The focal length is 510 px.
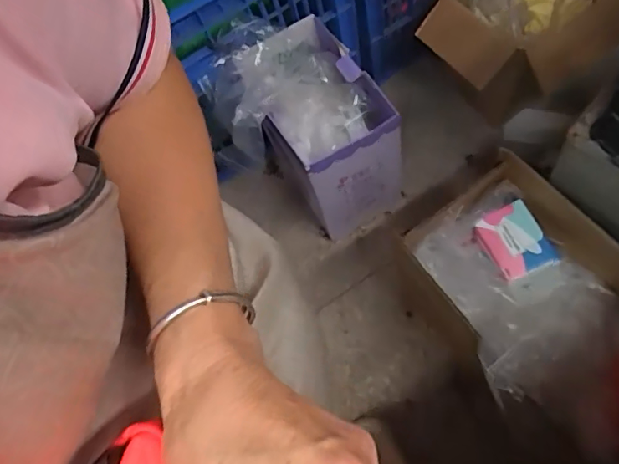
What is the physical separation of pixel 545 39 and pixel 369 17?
1.148ft

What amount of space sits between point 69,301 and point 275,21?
2.792 feet

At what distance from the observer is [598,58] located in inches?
41.40

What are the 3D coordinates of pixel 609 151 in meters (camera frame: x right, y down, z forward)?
(0.382, -0.104, 0.637)

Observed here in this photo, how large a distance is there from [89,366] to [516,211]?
75.3cm

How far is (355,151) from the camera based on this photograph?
33.87 inches

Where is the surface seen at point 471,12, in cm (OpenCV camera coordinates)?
(31.7, -43.1, 96.0)

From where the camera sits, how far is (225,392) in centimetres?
22.1

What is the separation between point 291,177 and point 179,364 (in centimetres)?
96.5

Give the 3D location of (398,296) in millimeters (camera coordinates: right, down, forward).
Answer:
(187, 129, 1083)

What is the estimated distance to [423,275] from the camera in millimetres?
770

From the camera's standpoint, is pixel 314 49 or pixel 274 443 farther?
pixel 314 49

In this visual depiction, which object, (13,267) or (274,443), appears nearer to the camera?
(13,267)

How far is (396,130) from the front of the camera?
2.861 feet

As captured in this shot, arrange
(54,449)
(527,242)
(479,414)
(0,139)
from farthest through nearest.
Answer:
(479,414) → (527,242) → (54,449) → (0,139)

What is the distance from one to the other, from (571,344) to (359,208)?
1.528ft

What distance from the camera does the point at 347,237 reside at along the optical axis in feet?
3.754

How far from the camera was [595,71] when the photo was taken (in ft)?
3.573

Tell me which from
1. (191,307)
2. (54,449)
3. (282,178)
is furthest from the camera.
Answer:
(282,178)

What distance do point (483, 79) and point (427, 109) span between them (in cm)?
20.7

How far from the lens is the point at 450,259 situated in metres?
0.841

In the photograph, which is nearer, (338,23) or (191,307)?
(191,307)

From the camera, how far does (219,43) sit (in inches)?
35.03
